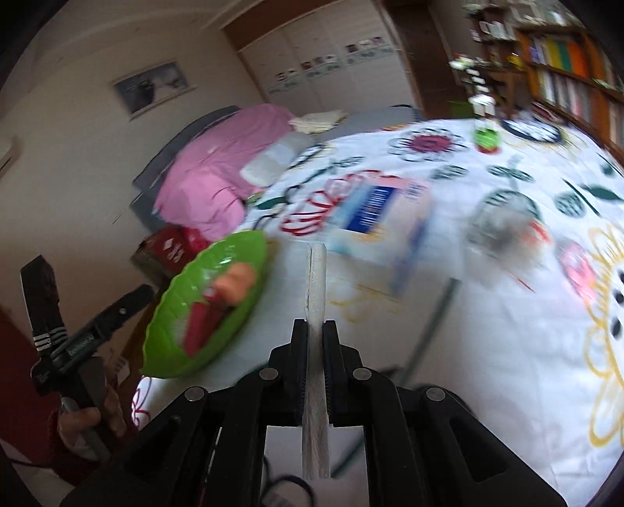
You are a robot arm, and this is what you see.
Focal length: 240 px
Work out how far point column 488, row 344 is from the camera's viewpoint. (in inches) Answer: 5.6 in.
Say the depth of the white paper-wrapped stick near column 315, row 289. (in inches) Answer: 5.6 in.
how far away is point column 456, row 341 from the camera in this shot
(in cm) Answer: 15.8 cm.
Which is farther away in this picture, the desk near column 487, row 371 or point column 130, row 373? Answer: Point column 130, row 373.
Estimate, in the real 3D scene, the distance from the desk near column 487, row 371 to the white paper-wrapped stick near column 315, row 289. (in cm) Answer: 14.3 cm.
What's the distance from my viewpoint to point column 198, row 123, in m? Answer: 2.125 m.
